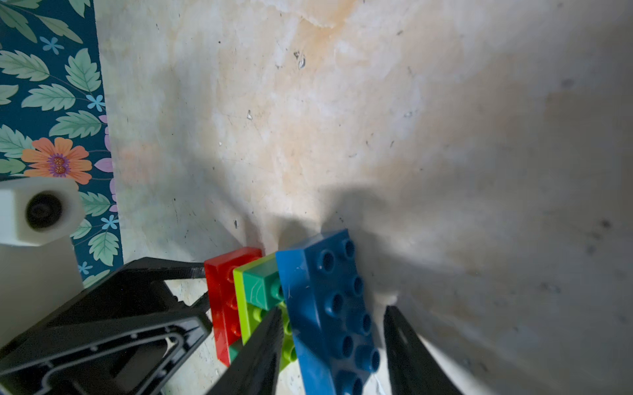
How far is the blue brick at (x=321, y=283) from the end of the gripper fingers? Around 1.7 cm
